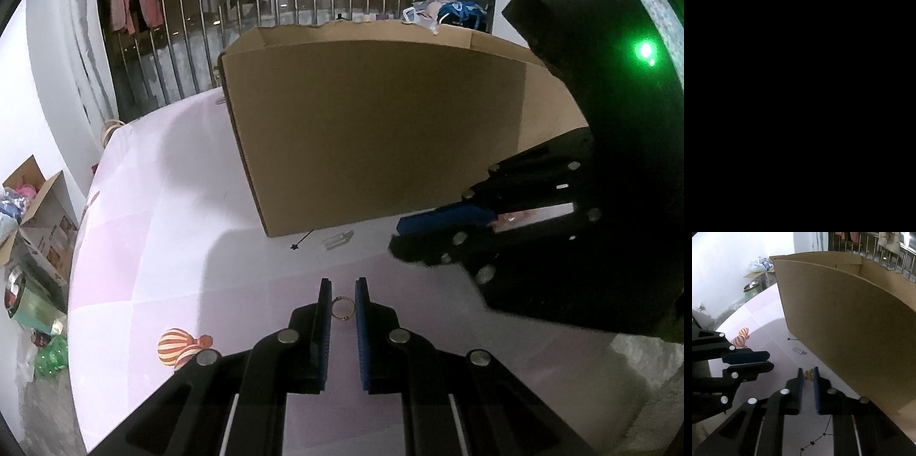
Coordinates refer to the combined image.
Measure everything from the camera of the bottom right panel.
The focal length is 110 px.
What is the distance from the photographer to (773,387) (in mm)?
124

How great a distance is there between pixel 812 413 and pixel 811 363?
0.217 ft

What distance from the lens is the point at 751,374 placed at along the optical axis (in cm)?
10.2

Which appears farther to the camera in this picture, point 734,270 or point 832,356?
point 734,270

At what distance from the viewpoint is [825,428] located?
0.091 m

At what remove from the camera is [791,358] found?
14.9cm

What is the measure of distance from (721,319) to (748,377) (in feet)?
4.803

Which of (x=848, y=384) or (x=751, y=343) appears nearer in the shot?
(x=848, y=384)

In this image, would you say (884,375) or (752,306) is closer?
(884,375)

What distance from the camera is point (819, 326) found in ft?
0.318

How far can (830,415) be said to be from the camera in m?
0.100

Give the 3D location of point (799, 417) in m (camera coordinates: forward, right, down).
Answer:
(0.101, -0.005, 0.085)

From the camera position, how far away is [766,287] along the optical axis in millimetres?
1094

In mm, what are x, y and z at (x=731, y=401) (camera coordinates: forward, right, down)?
(69, -67, 51)

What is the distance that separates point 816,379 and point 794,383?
0.021 meters

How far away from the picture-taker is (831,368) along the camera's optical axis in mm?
131

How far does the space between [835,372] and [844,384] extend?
0.068 feet

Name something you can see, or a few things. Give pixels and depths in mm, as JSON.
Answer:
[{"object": "gold butterfly charm", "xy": [809, 374], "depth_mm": 130}]
